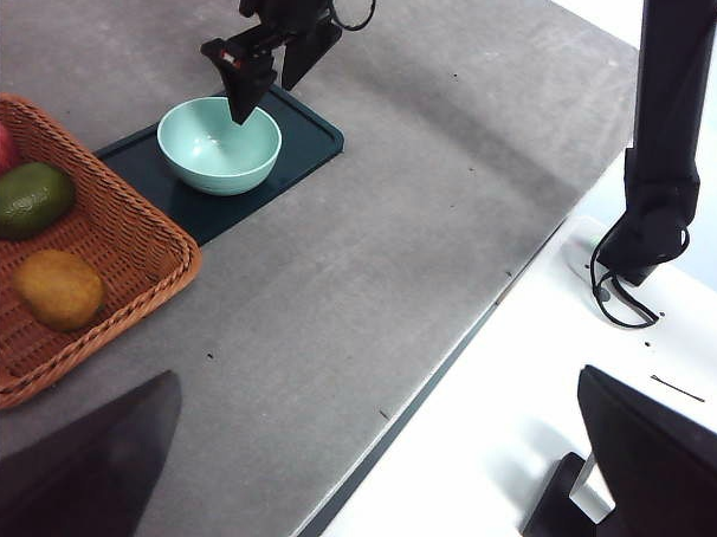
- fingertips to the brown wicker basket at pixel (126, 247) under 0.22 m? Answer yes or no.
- no
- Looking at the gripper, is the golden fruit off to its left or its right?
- left
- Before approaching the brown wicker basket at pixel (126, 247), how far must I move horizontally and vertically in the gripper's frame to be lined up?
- left 0.235 m and down 0.097 m
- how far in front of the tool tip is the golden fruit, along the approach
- 0.278 m
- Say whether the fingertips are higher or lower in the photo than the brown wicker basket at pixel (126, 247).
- lower
